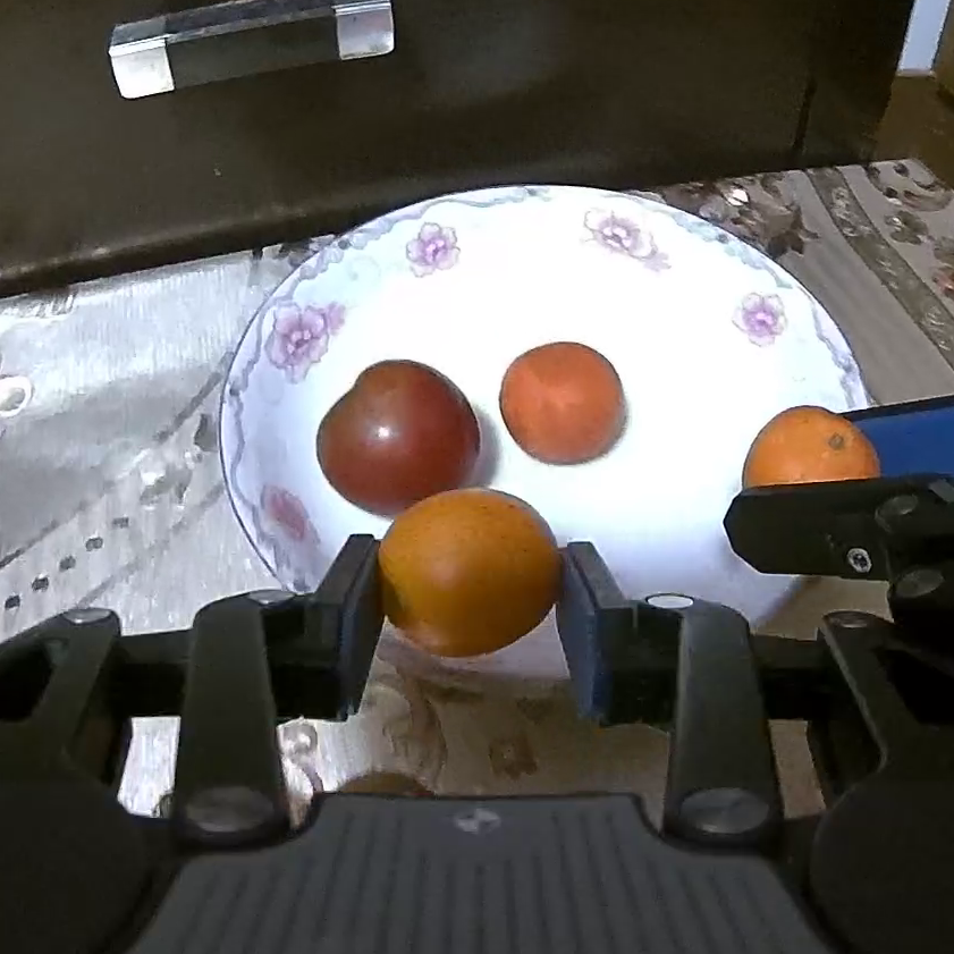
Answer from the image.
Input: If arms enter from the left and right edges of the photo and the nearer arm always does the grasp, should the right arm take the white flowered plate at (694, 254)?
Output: yes
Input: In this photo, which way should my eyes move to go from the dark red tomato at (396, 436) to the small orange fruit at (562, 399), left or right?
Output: right
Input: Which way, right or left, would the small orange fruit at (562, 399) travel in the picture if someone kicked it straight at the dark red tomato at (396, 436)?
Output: left
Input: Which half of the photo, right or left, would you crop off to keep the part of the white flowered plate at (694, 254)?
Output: left
